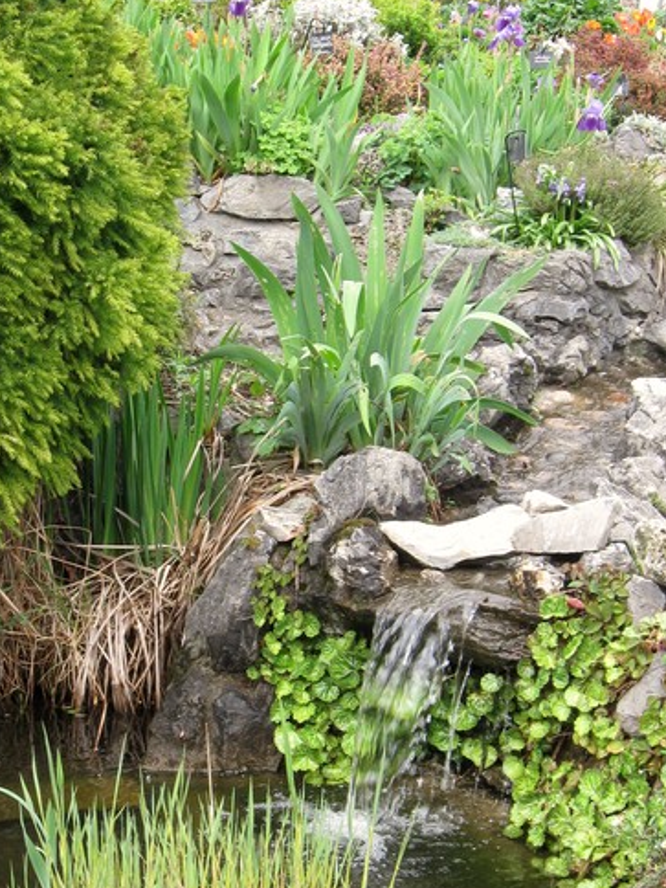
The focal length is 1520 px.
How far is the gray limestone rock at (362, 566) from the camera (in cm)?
555.1
